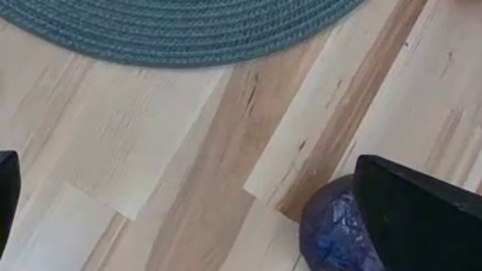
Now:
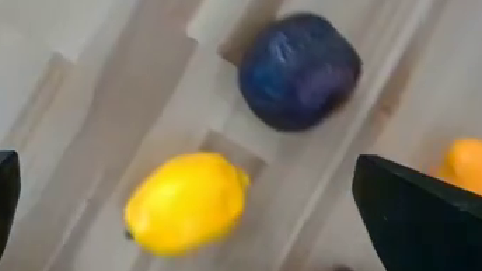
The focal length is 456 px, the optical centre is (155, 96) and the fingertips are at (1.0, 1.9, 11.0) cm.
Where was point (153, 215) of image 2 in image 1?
out of view
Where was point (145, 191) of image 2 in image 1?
out of view
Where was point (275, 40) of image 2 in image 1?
[337, 204]
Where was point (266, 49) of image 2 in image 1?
[327, 211]
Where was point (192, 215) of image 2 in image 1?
out of view
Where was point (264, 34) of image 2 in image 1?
[323, 191]
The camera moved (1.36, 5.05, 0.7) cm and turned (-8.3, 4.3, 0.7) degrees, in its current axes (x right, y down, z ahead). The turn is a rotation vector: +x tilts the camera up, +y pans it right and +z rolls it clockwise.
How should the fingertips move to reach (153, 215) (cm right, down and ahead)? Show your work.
Same point in image 1: out of view, so can't triangulate
Depth ≈ 22.8 cm
Right of the camera = (x - centre x) · depth / focal length = (153 - 155) · 22.8 / 456 = -0.1 cm
Down from the camera = (y - centre y) · depth / focal length = (215 - 96) · 22.8 / 456 = 6.0 cm
Offset = (right, down, depth) - fingertips = (-0.1, 6.0, 22.8) - (1.0, 1.9, 11.0) = (-1.1, 4.1, 11.8) cm
Between the fingers? no
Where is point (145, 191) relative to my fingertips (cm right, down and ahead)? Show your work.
Same point in image 1: out of view, so can't triangulate
Depth ≈ 23.5 cm
Right of the camera = (x - centre x) · depth / focal length = (145 - 155) · 23.5 / 456 = -0.5 cm
Down from the camera = (y - centre y) · depth / focal length = (191 - 96) · 23.5 / 456 = 4.9 cm
Offset = (right, down, depth) - fingertips = (-0.5, 4.9, 23.5) - (1.0, 1.9, 11.0) = (-1.5, 3.0, 12.5) cm
Between the fingers? no
